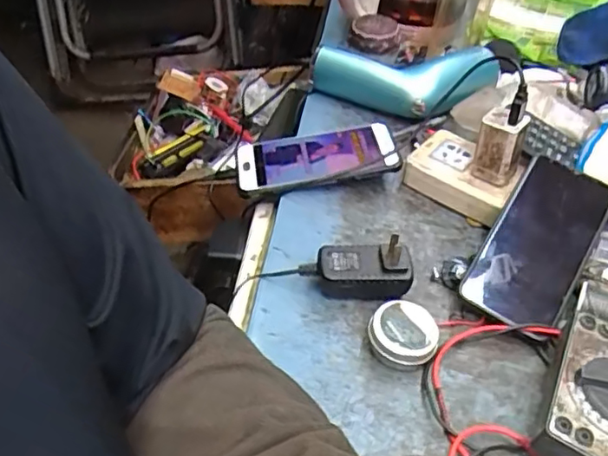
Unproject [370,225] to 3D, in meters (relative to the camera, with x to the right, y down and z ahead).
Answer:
(0.061, -0.002, 0.555)

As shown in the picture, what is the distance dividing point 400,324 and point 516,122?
208 mm

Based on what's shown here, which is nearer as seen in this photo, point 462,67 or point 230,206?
point 462,67

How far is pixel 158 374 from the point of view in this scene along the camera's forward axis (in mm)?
326

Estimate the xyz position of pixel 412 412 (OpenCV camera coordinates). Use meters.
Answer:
(0.075, 0.127, 0.419)

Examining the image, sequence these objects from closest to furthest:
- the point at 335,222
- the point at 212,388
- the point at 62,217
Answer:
the point at 62,217 < the point at 212,388 < the point at 335,222

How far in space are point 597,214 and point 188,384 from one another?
1.213 feet

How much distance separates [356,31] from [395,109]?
0.416 feet

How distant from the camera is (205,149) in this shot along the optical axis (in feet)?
2.783

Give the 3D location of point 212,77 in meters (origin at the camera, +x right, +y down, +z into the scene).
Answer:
(-0.144, -0.238, 0.972)

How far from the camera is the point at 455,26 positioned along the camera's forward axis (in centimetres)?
78.8

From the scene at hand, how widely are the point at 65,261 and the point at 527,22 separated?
28.29 inches

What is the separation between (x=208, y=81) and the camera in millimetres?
966

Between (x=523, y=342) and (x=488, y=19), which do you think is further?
(x=488, y=19)

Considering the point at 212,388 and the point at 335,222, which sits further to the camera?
the point at 335,222

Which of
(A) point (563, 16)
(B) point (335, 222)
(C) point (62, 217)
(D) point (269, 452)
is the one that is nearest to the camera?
(C) point (62, 217)

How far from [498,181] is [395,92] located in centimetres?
16.9

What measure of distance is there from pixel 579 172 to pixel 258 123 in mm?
473

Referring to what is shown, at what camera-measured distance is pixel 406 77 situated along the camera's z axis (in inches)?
25.86

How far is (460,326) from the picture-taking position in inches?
18.56

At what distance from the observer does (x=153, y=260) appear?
0.312 m

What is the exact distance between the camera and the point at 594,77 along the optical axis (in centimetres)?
68.3

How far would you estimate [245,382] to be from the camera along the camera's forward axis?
1.086 feet
